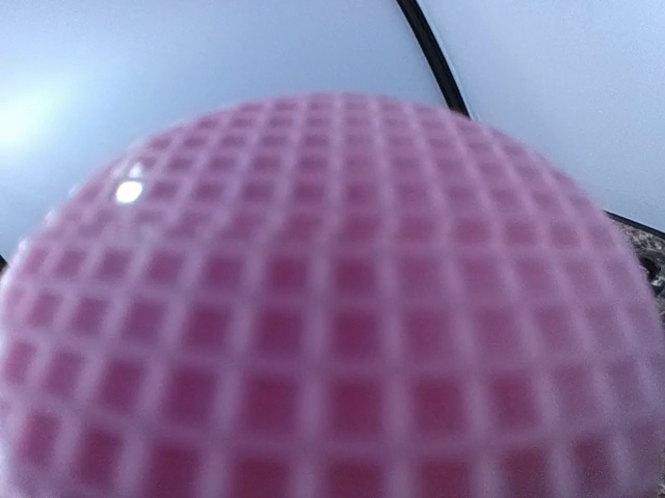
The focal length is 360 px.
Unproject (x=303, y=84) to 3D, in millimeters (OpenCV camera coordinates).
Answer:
(-37, -319, 637)

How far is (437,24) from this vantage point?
62.5 centimetres

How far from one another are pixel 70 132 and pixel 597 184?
974mm

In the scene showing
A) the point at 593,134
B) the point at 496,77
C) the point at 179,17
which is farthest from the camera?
the point at 496,77

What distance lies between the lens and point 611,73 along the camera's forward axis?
0.36m

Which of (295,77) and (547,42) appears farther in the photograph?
(295,77)

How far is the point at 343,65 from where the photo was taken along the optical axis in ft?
2.13

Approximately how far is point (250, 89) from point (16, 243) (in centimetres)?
56.2

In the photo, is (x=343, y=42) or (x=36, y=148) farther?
(x=343, y=42)

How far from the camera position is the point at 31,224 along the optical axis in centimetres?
52.9

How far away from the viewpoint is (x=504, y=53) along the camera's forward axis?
0.53m

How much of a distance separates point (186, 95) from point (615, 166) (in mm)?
769

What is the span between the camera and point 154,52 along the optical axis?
519 millimetres

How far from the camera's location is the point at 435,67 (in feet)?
2.31

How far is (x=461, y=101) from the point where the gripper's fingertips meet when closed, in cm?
82.0

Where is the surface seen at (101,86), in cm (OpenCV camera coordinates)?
(-39.6, -29.1, 50.5)

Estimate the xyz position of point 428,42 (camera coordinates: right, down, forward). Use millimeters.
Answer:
(231, -455, 666)

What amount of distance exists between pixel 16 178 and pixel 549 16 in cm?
96.5

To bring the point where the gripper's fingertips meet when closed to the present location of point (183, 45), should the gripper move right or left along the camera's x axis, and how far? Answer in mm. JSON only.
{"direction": "left", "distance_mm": 252}

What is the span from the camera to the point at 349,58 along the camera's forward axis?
2.121 feet

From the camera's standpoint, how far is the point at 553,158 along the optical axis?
1.939 ft

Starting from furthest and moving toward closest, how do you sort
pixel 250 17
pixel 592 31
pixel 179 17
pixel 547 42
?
1. pixel 250 17
2. pixel 179 17
3. pixel 547 42
4. pixel 592 31

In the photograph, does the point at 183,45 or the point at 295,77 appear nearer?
the point at 183,45

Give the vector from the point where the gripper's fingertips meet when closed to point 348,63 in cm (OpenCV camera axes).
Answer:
(5.1, -42.7, 55.7)

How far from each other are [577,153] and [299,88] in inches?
21.35

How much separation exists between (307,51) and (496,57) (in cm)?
36.7
